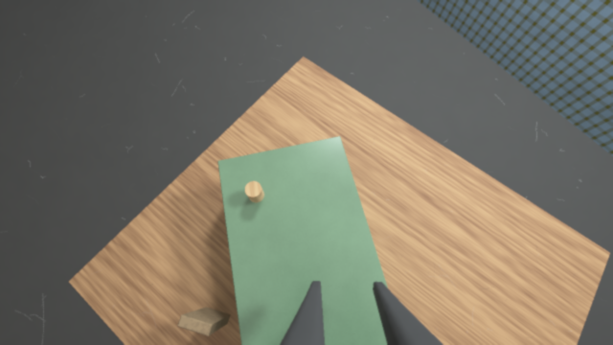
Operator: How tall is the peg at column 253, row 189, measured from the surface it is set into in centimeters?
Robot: 1.5
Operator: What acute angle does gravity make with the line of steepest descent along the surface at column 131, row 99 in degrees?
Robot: 90
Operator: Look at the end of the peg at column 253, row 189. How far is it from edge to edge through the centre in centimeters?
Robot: 1.1
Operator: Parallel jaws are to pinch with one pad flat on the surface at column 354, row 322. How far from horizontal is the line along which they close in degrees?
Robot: 90
